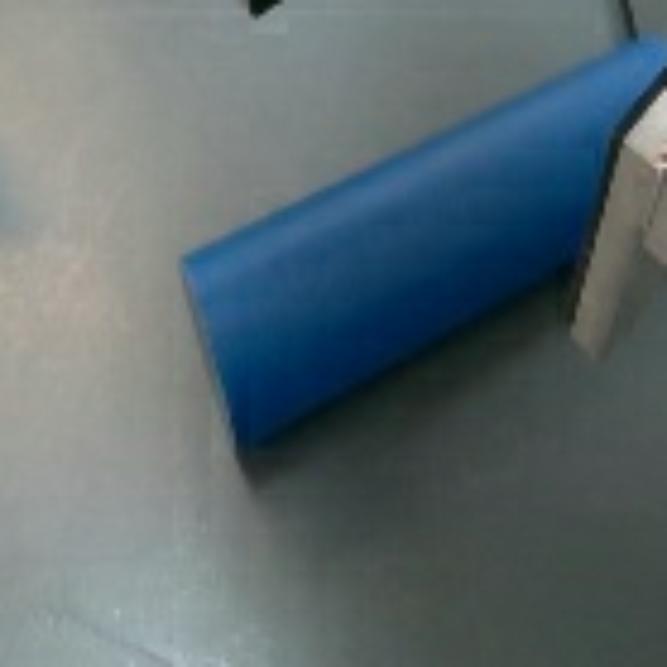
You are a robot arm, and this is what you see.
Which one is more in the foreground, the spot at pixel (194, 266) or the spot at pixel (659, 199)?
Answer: The nearer one is the spot at pixel (659, 199).
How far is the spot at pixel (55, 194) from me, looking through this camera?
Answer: The spot at pixel (55, 194) sits about 9.6 inches away.
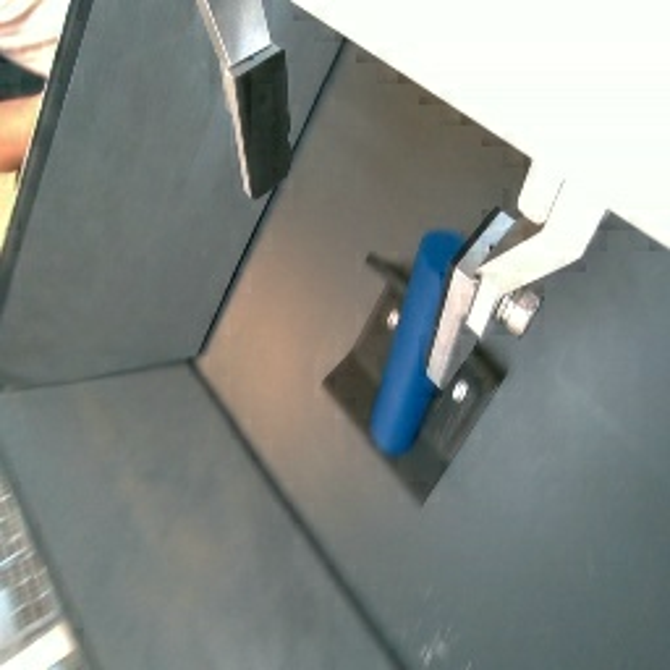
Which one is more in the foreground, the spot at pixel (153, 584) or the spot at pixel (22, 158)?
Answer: The nearer one is the spot at pixel (153, 584).
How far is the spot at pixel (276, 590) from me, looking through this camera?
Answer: The spot at pixel (276, 590) sits about 15.8 inches away.
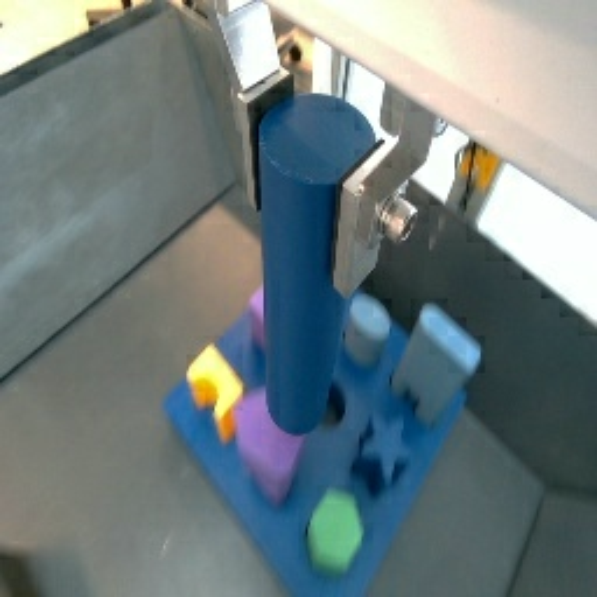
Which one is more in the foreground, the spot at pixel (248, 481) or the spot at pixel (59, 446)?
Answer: The nearer one is the spot at pixel (248, 481).
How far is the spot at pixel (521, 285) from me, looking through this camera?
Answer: The spot at pixel (521, 285) sits about 13.4 inches away.
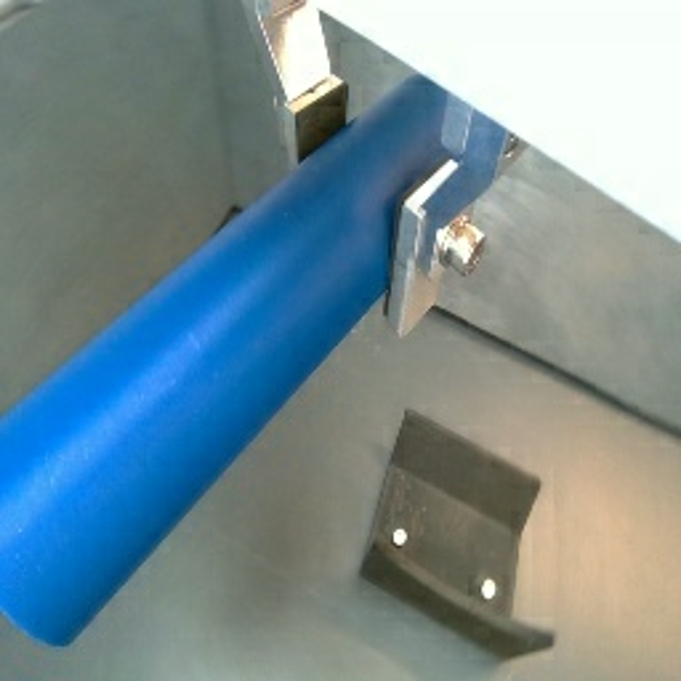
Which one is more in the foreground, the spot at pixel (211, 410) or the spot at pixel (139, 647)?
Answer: The nearer one is the spot at pixel (211, 410).
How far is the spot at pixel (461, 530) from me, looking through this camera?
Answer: The spot at pixel (461, 530) sits about 13.8 inches away.
